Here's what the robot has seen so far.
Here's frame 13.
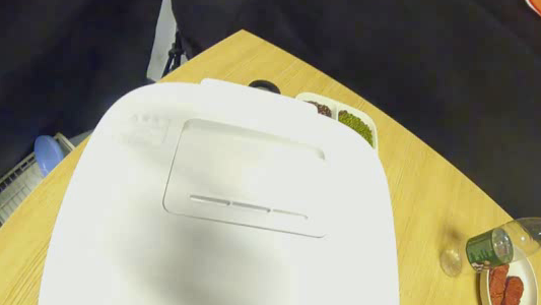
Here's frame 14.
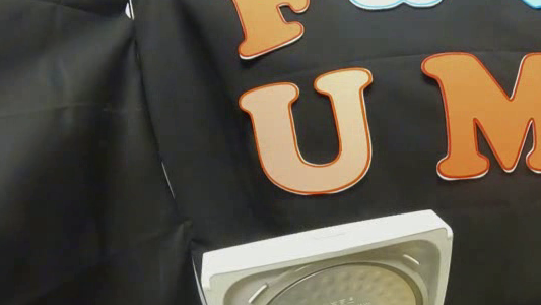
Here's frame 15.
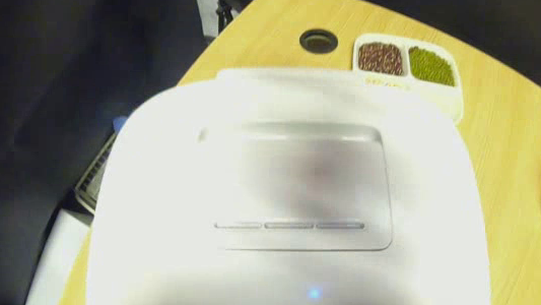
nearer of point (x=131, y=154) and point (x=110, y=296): Point (x=110, y=296).
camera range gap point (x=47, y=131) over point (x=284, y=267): 20.3in.
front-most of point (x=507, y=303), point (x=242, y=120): Point (x=242, y=120).
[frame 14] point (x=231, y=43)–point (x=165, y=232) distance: 24.8in.
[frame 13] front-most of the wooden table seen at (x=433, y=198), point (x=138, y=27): The wooden table seen at (x=433, y=198).
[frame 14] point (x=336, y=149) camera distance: 29.2in.
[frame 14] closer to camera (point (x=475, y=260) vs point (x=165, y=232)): Point (x=475, y=260).
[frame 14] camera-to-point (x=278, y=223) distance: 32.5in.
